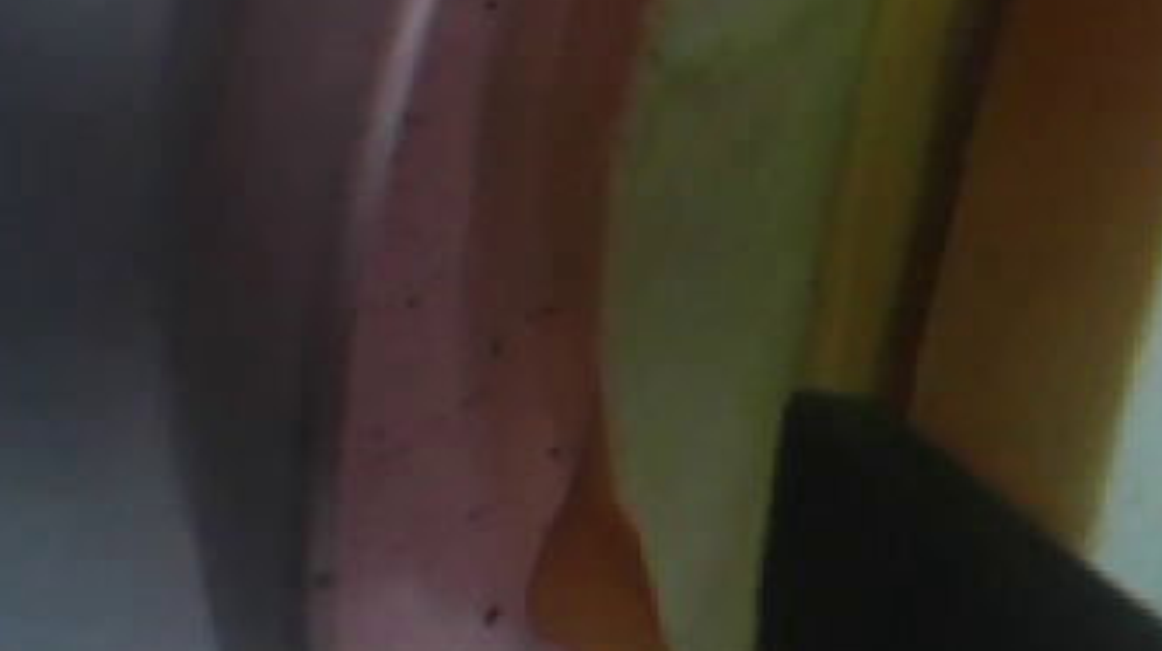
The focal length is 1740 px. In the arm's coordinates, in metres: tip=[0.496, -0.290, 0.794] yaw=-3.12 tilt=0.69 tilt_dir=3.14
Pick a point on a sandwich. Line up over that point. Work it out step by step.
Sandwich: pixel (1058, 176)
Going straight down, the gripper lands at: (301, 486)
Offset right in the image ~ 0.067 m
Offset up in the image ~ 0.012 m
Image right, in the arm's axes = (cos(yaw), sin(yaw)) = (cos(-3.12), sin(-3.12)) = (-1.000, -0.022)
Image up, in the arm's axes = (-sin(yaw), cos(yaw)) = (0.022, -1.000)
Move = offset right * image right + offset up * image up = 0.067 * (-1.000, -0.022) + 0.012 * (0.022, -1.000) = (-0.067, -0.013) m
Goal = tip + move = (0.496, -0.290) + (-0.067, -0.013) = (0.429, -0.303) m
Distance to move = sqrt((-0.067)**2 + (-0.013)**2) = 0.068 m
Lined up before moving (within 0.02 m)? 0.068 >= 0.02, so no
